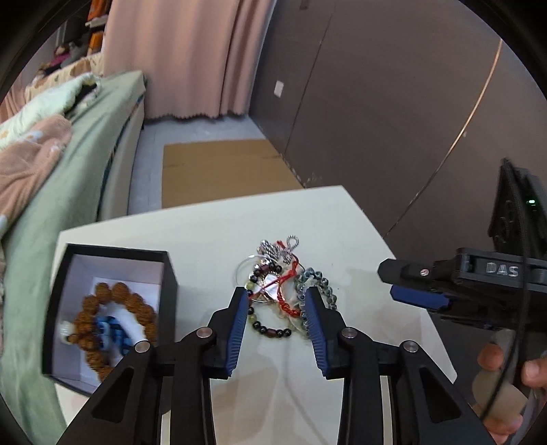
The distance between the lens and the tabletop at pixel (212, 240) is 8.7in.
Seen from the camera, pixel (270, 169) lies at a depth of 42.3in.
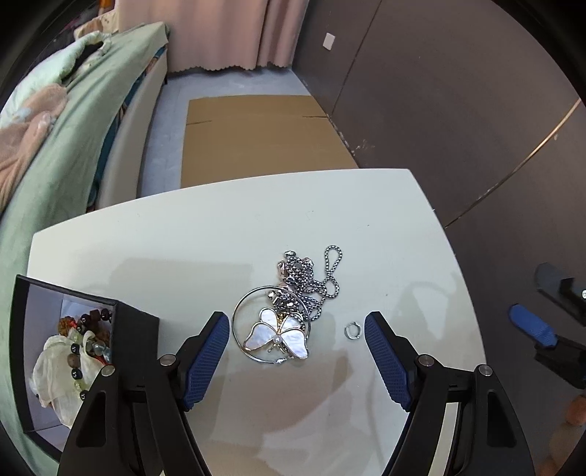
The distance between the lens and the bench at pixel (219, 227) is 6.3in.
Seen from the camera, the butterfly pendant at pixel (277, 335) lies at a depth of 5.4in.
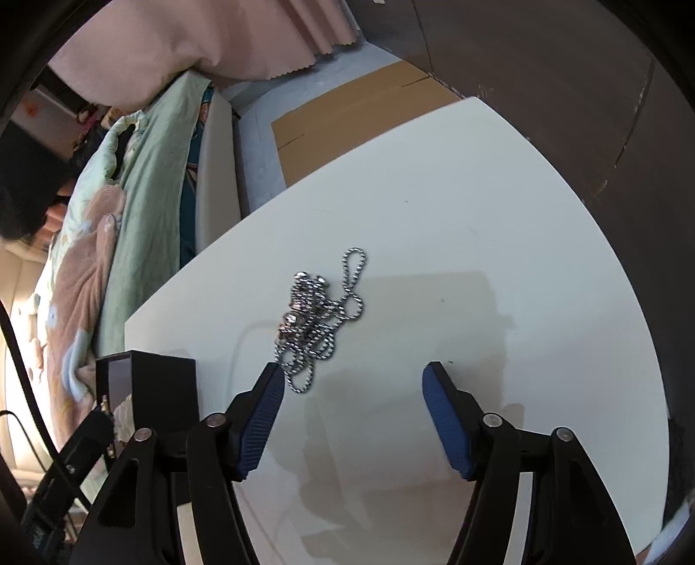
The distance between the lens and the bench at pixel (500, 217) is 4.8in.
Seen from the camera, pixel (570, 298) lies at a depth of 3.9in.
